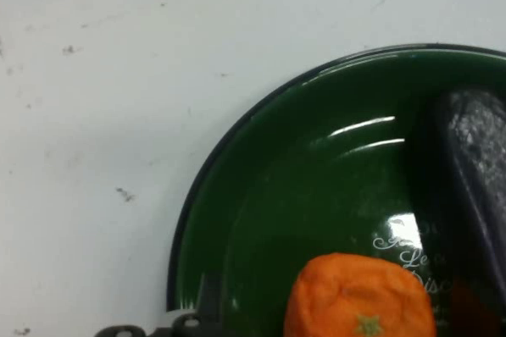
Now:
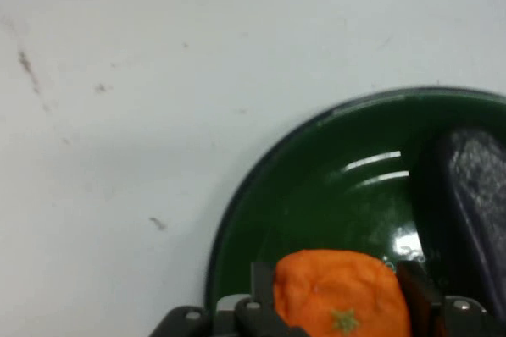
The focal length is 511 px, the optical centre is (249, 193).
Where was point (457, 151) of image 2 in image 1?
[457, 114]
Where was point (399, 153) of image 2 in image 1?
[393, 118]
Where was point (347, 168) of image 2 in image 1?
[335, 134]
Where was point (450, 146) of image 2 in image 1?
[449, 108]
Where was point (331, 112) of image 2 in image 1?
[318, 70]
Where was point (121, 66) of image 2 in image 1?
[91, 26]
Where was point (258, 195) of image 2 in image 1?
[235, 162]
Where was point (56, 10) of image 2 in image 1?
out of view
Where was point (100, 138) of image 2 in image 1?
[66, 103]
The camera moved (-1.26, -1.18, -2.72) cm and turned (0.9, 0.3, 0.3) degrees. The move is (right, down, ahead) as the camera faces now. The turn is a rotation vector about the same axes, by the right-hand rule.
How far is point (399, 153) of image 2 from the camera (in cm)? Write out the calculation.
Match in image 1: (393, 118)
Lens distortion: small
Corrected for the turn = (393, 118) rotated by (-0.9, -0.3, -0.3) degrees = (389, 126)
Disparity in y = 126 - 153 = -27 px
Pixels from centre = 126 - 193 = -67 px
Depth = (focal length * move down - pixels from centre * move ahead) / disparity = (511 * (-1.18) - (-67) * (-2.72)) / (-27) = (-602.98 - 182.24) / (-27) = -785.22 / (-27) = 29.1 cm
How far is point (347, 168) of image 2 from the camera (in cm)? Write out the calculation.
Match in image 1: (335, 134)
Lens distortion: small
Corrected for the turn = (335, 134) rotated by (-0.9, -0.3, -0.3) degrees = (332, 142)
Disparity in y = 142 - 168 = -26 px
Pixels from centre = 142 - 193 = -51 px
Depth = (focal length * move down - pixels from centre * move ahead) / disparity = (511 * (-1.18) - (-51) * (-2.72)) / (-26) = (-602.98 - 138.72) / (-26) = -741.7 / (-26) = 28.5 cm
